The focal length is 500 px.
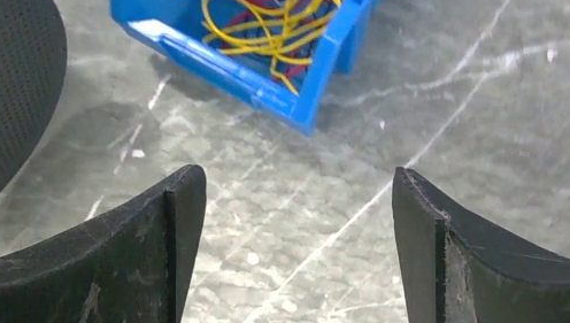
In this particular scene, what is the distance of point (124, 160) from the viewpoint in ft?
1.212

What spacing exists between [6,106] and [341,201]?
0.217 m

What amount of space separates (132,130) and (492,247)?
327 mm

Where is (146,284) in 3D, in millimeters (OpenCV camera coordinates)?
(-28, 25, 105)

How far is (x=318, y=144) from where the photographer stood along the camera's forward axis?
361 mm

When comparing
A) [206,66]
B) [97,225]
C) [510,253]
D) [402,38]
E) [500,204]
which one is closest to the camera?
[510,253]

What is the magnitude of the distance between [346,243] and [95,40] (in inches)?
9.59

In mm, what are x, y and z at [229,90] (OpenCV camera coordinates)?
(-38, -49, 343)

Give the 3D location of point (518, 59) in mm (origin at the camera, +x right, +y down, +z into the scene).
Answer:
(177, -77, 361)

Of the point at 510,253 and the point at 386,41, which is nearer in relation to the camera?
the point at 510,253

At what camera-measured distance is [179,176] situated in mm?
141

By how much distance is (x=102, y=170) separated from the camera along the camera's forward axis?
36.9 cm

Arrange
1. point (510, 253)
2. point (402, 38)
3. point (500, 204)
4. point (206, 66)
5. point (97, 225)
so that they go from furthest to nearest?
point (402, 38) > point (500, 204) > point (206, 66) > point (97, 225) > point (510, 253)

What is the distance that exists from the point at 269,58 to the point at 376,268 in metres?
0.169

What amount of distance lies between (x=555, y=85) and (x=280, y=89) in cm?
20.9

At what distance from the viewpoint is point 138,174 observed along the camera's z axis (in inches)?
14.44

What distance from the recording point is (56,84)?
32.0 centimetres

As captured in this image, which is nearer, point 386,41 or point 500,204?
point 500,204

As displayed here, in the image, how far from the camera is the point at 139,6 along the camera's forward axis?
0.330m

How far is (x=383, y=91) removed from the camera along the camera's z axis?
1.195 feet

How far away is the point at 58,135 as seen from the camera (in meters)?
0.376

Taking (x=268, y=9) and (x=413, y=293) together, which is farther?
(x=268, y=9)

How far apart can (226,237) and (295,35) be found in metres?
0.152
